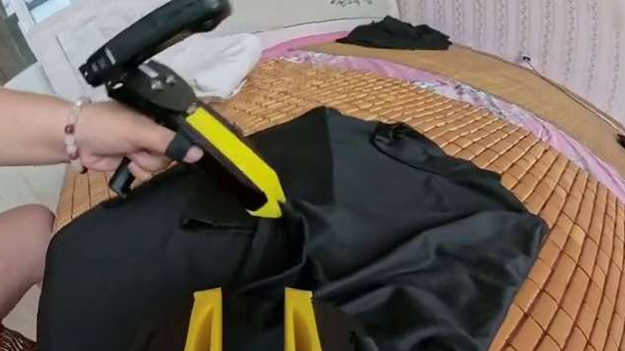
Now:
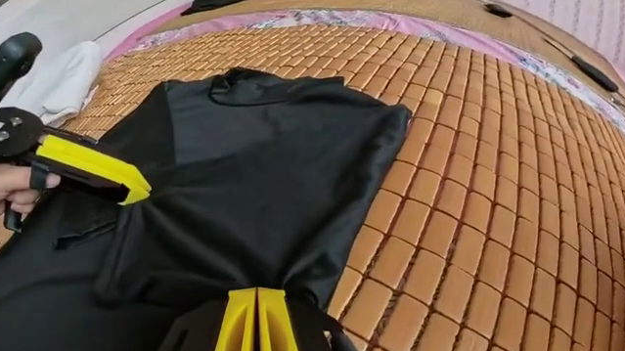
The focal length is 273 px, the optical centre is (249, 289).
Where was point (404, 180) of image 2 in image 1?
[547, 314]
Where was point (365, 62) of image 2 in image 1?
[526, 171]
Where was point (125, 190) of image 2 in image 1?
moved
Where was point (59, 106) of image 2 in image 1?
[209, 85]
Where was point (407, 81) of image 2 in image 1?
[559, 208]
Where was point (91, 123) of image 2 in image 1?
[239, 116]
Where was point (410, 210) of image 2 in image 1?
[546, 345]
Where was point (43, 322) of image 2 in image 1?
[149, 303]
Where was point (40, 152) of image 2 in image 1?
moved
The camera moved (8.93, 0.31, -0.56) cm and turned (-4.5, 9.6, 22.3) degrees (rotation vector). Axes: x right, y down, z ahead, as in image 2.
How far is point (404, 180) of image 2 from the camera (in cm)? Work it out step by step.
In image 1: (547, 314)
Lens distortion: too large to triangulate
Depth by eye ≈ 19.3 cm
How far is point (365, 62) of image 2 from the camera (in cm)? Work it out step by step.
In image 1: (526, 171)
Lens distortion: too large to triangulate
Depth by eye ≈ 28.7 cm
